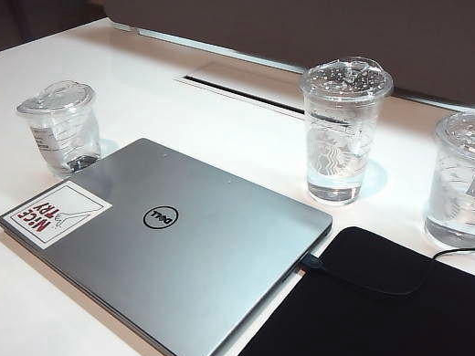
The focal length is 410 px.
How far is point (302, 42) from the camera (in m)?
0.774
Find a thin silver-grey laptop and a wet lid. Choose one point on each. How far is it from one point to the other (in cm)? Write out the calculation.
Thin silver-grey laptop: at (175, 242), depth ≈ 44.0 cm
Wet lid: at (353, 78), depth ≈ 43.5 cm
Gap in the image plane ≈ 25.4 cm
Depth gap = 44.0 − 43.5 = 0.5 cm
Distance = √(gap in the image plane² + depth gap²) = √(25.4² + 0.5²) = 25.4 cm
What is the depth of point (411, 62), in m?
0.669
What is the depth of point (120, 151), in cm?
58.9
